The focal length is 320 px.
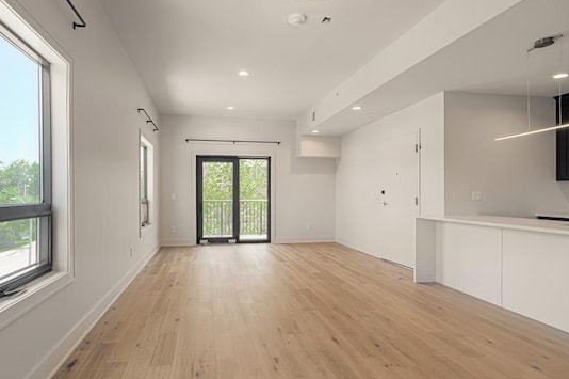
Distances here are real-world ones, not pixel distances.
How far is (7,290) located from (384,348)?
242 cm

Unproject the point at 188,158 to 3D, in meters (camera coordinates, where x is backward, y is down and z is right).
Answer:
(-7.15, -0.68, -2.14)

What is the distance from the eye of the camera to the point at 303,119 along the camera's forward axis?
716 centimetres

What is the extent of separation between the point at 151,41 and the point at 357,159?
4.39 metres

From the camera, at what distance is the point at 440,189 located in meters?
4.15

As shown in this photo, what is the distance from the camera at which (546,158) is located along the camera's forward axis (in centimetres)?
443

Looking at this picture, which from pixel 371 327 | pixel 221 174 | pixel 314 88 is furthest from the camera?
pixel 221 174

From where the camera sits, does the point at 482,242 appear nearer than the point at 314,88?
Yes

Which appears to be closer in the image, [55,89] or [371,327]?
[55,89]

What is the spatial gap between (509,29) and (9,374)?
3929 mm

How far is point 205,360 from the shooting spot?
2.18 metres

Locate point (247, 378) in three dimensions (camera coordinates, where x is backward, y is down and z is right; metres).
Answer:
(-1.97, 1.17, -0.23)

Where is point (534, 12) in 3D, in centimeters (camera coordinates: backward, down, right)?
(-235, -126, 178)

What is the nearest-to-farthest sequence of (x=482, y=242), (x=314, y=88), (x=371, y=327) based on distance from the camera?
(x=371, y=327) → (x=482, y=242) → (x=314, y=88)

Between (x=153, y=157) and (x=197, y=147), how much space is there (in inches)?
45.7

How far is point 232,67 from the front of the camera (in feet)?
14.4

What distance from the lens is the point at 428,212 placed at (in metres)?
4.39

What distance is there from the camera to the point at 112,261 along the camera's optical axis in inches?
131

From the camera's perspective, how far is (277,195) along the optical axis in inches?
296

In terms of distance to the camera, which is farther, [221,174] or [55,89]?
[221,174]

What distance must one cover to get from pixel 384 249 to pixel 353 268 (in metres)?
0.95

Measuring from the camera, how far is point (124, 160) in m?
3.75

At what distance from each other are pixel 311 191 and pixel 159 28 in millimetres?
5060
